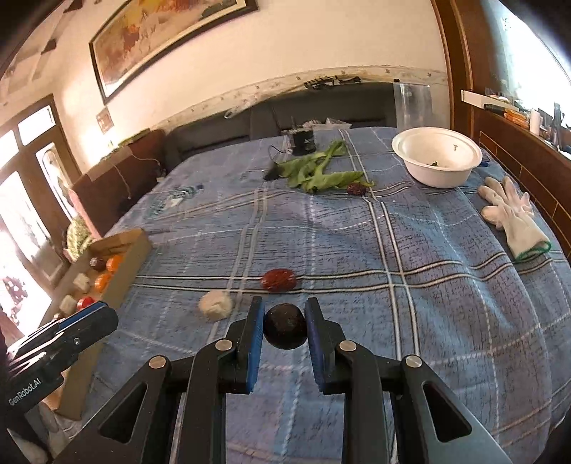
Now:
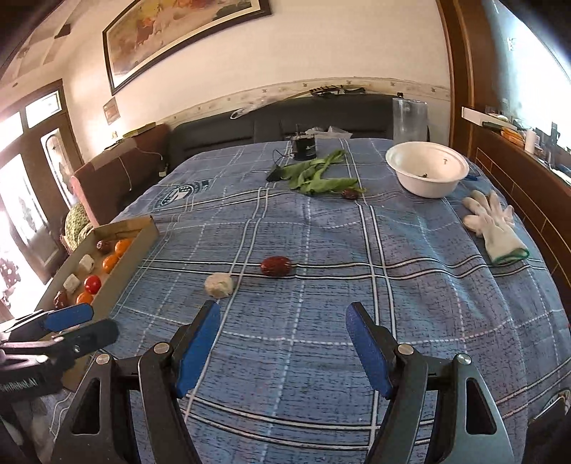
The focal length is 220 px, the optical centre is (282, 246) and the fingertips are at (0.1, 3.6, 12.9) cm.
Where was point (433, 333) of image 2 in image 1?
[459, 349]
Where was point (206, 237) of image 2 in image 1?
[201, 248]
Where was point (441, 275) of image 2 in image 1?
[466, 280]
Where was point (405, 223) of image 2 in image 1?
[421, 220]
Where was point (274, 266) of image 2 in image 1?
[276, 281]
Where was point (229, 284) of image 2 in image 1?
[227, 304]
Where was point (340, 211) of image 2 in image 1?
[348, 209]
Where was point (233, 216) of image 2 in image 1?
[229, 223]
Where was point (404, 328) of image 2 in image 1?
[428, 346]
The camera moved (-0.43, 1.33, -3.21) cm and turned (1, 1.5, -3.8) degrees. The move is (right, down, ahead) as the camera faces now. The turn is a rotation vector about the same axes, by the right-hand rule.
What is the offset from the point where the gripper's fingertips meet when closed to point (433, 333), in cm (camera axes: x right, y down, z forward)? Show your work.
Match in image 1: (459, 349)
Lens distortion: too large to triangulate
Estimated depth ≈ 14.4 cm
Right of the camera ≈ 12.9 cm
Down from the camera ≈ 7.4 cm
From the fingertips = (right, down, depth) − fingertips = (12.9, 7.4, 14.4) − (0.1, 3.6, 12.9) = (12.8, 3.8, 1.5) cm
Between the fingers? no
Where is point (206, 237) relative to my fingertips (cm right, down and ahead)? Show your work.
Match in image 1: (201, 248)
Lens distortion: small
Without the rotation = (201, 248) rotated by (-1, -1.5, 3.8) degrees = (194, 246)
Shift in x = 194 − 206 = -12 px
Pixels from centre = 194 − 282 = -88 px
Depth = (focal length × move right − pixels from centre × move ahead) / shift = (220 × (-0.43) − (-88) × (-3.21)) / (-12) = (-94.6 − 282.48) / (-12) = -377.08 / (-12) = 31.4 cm
Right of the camera ≈ -11.3 cm
Down from the camera ≈ -1.3 cm
From the fingertips = (right, down, depth) − fingertips = (-11.3, -1.3, 31.4) − (0.1, 3.6, 12.9) = (-11.4, -4.9, 18.5) cm
Between the fingers? no
